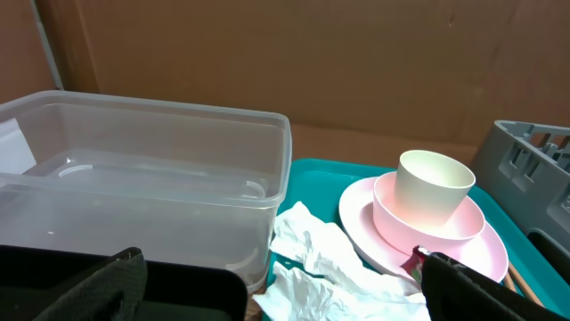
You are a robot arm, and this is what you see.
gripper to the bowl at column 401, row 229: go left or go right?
Right

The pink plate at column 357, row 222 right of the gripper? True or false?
True

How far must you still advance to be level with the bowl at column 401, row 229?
16.4 centimetres

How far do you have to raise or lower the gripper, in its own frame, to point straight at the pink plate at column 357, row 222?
Down: 14.6 centimetres

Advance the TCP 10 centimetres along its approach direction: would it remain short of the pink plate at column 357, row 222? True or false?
True

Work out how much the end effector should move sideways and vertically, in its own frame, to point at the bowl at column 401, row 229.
Right: 11.9 centimetres, down: 12.0 centimetres

